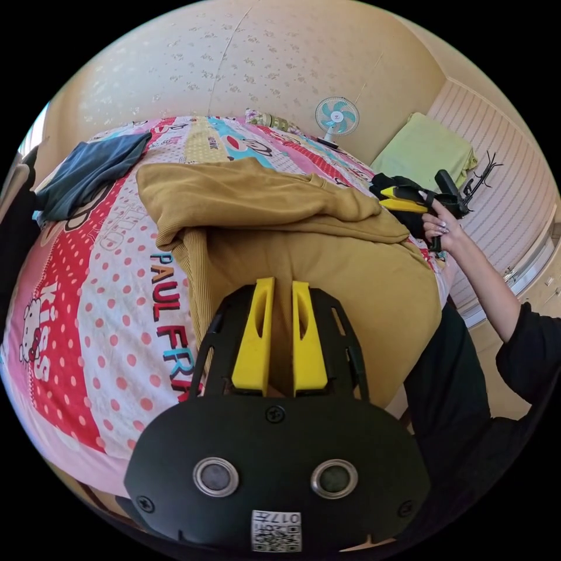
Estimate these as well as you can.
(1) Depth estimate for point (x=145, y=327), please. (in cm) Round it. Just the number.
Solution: 11
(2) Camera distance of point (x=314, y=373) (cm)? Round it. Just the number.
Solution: 7
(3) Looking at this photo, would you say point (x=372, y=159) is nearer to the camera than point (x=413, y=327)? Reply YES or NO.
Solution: NO
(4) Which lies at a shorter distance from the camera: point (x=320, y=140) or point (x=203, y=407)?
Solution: point (x=203, y=407)
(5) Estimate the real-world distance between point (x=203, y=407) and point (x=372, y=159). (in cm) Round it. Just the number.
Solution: 310
